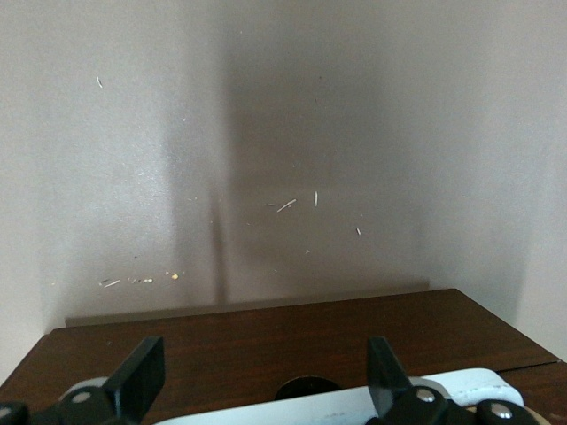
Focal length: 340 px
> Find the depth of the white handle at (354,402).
Roughly 5.9 in.
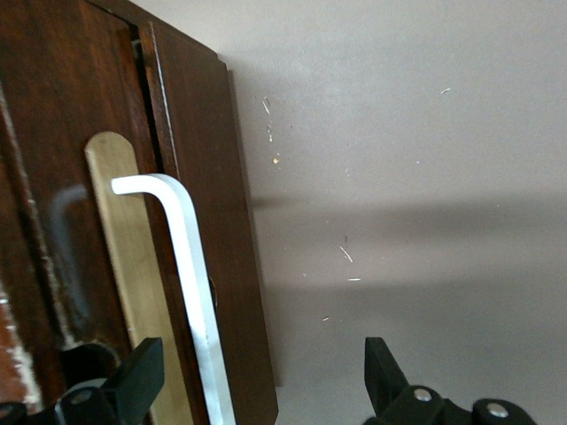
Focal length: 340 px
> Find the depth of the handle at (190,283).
Roughly 6.1 in.
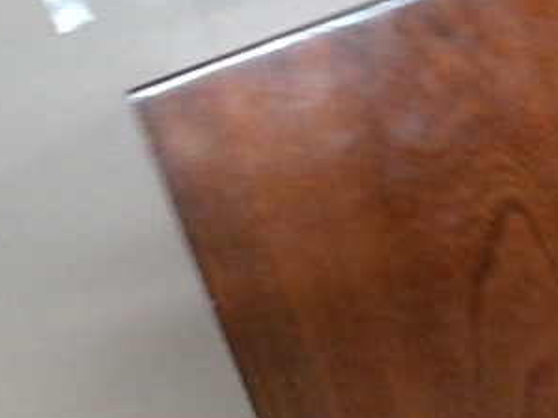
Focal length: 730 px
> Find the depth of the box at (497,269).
Roughly 14.4 in.
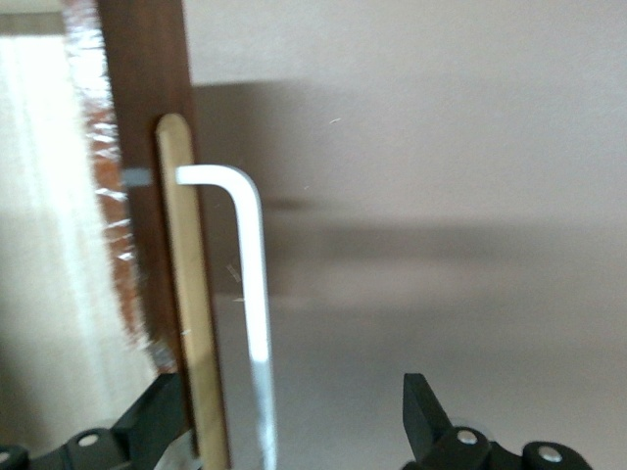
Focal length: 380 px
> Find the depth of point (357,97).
Roughly 11.2 in.
